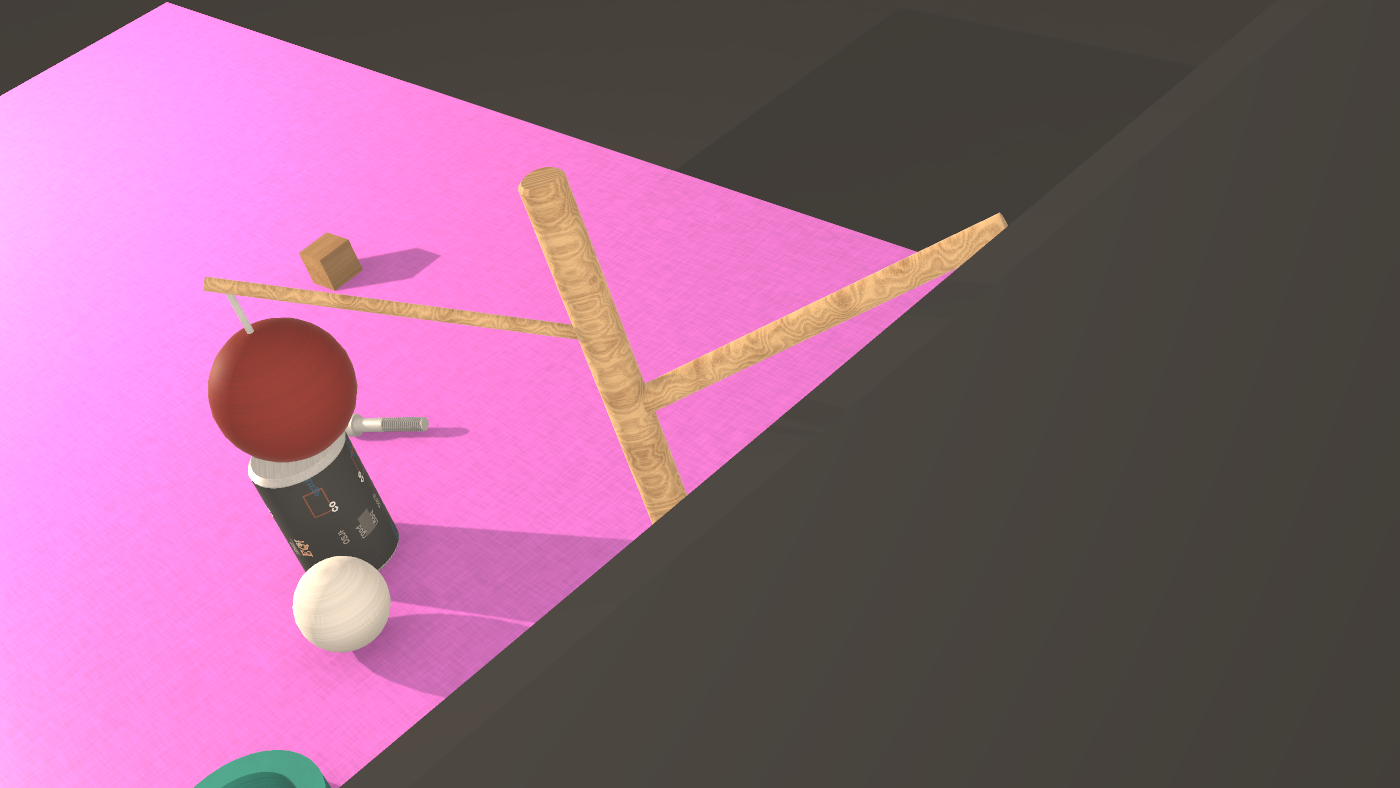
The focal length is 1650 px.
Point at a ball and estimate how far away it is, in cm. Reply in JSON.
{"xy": [341, 604], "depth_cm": 112.0}
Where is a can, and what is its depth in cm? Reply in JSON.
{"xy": [327, 506], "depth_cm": 117.1}
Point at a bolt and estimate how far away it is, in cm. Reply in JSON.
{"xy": [385, 424], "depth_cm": 134.7}
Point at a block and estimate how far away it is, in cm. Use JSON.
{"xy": [331, 261], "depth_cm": 155.6}
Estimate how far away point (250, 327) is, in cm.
74.0
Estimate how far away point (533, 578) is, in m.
1.169
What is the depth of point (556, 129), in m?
3.373
